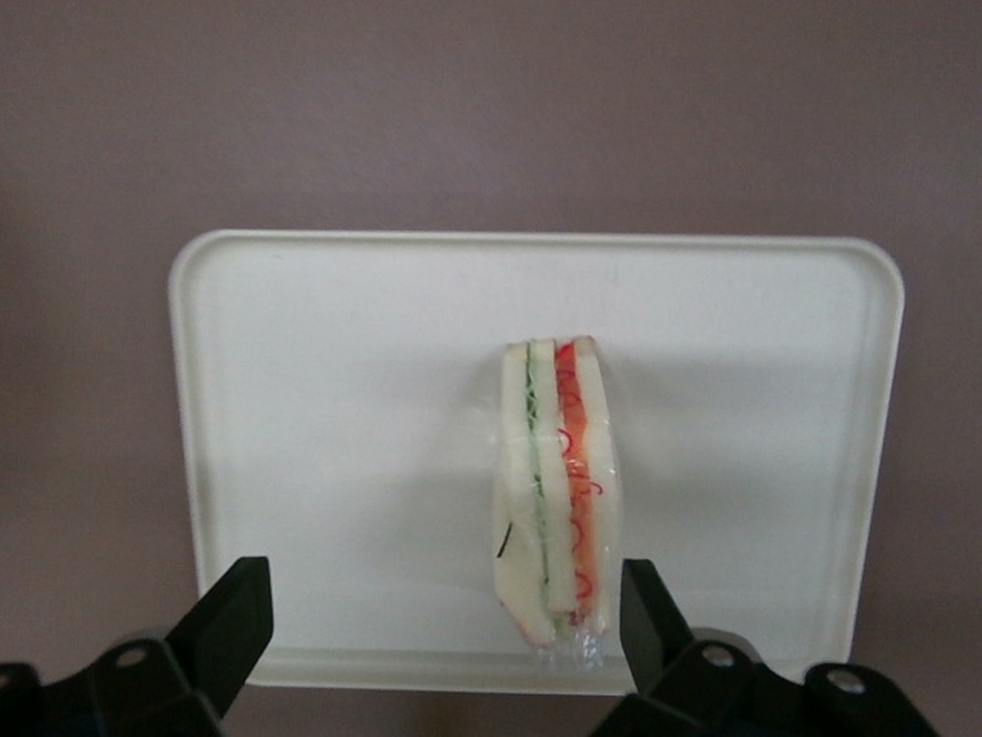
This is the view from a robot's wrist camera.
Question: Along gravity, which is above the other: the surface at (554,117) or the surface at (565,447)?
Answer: It's the surface at (565,447).

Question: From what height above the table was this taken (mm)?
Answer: It's 319mm up.

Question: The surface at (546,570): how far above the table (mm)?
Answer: It's 89mm up.

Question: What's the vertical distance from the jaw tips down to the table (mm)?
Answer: I'd estimate 169mm.

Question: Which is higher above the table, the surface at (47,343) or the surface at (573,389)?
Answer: It's the surface at (573,389).

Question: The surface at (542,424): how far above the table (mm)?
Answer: It's 40mm up.

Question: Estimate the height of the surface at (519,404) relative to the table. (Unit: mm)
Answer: Its height is 30mm.

